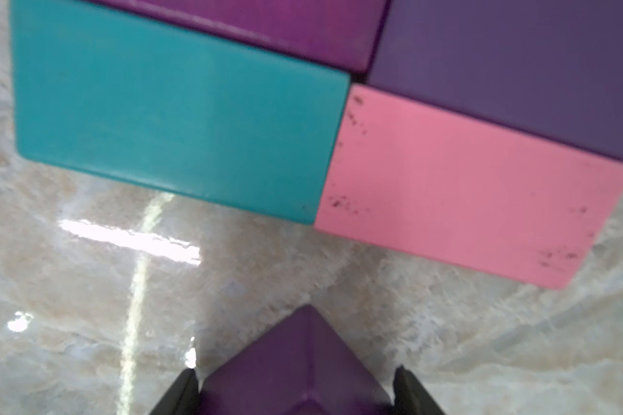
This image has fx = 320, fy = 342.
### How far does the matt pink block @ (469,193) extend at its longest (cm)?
6.2 cm

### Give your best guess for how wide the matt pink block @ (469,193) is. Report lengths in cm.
2.9 cm

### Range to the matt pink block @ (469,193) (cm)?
6.8 cm

